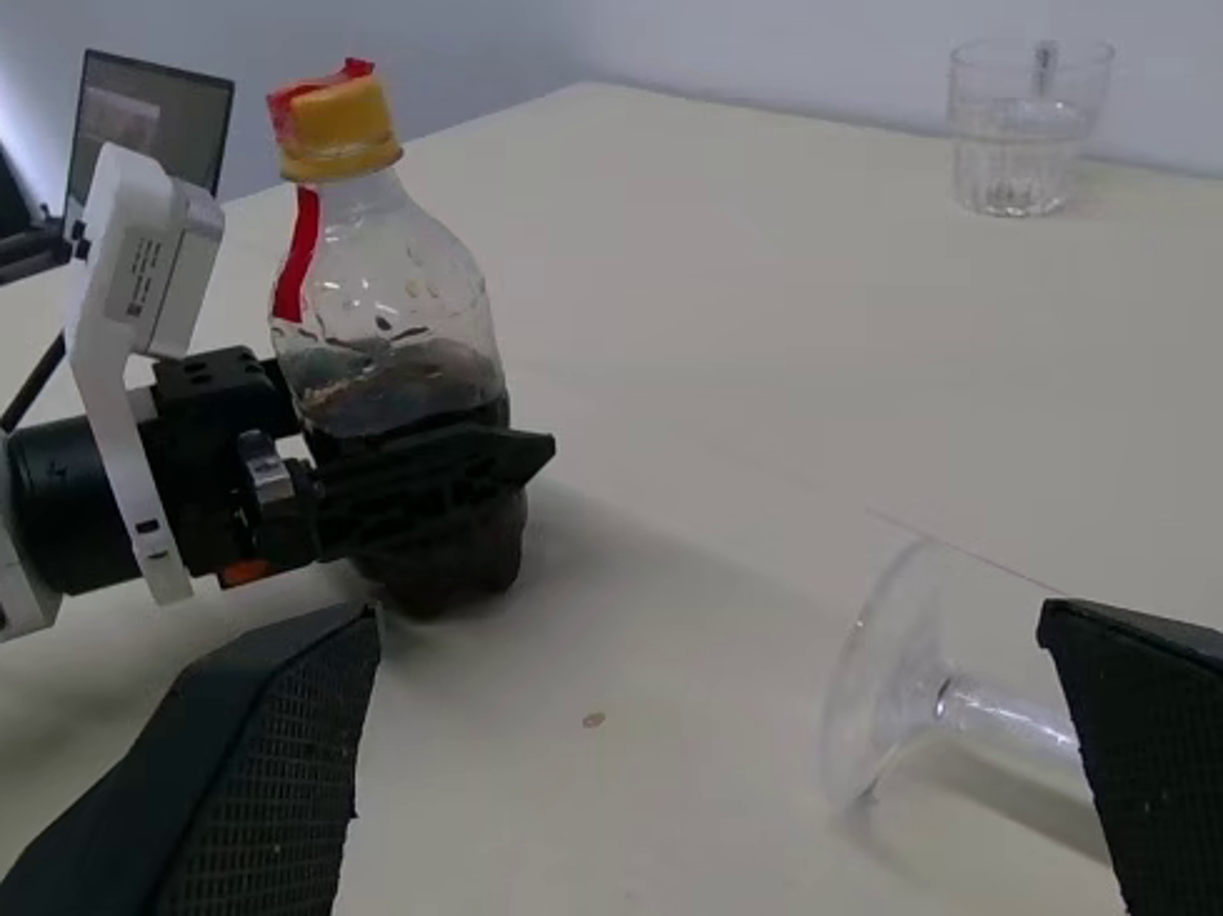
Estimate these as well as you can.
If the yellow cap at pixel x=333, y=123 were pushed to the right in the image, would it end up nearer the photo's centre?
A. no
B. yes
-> B
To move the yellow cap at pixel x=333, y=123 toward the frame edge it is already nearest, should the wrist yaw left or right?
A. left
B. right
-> B
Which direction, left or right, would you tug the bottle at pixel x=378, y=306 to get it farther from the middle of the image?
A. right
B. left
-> B
